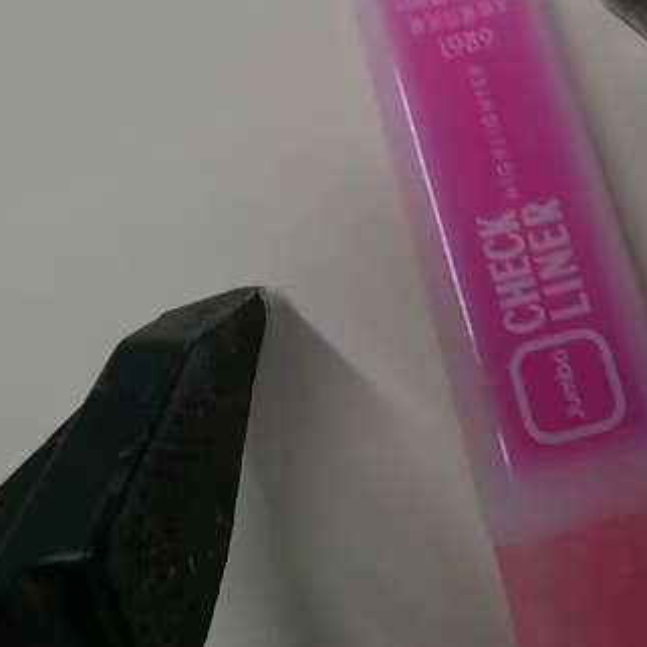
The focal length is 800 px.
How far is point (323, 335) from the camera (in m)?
0.105
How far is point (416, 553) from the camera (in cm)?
9.9
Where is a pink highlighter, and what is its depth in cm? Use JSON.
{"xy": [627, 607], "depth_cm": 8.8}
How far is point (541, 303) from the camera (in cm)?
9.5
